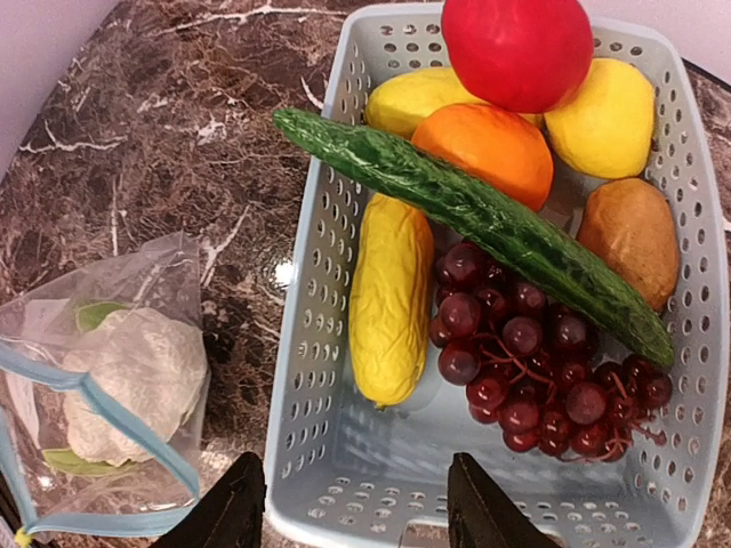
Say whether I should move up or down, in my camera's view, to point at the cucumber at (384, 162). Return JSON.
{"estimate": "up"}

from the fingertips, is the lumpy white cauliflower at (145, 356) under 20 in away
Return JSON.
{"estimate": true}

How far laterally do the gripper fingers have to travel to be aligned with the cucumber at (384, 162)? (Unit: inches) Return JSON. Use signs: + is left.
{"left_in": -0.5}

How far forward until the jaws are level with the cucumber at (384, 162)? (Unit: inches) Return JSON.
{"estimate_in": 4.1}

